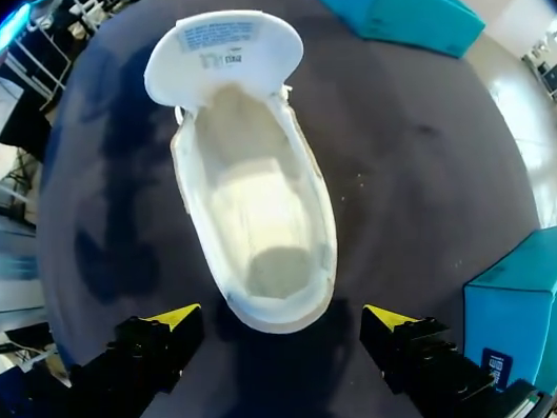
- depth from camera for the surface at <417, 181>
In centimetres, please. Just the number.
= 22.6
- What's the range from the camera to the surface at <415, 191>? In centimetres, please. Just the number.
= 22.3
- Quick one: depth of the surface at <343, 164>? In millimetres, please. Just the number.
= 229
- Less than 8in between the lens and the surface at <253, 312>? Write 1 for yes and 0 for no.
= 1
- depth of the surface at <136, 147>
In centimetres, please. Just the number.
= 23.9
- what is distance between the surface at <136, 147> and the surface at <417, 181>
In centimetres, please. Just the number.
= 35.2
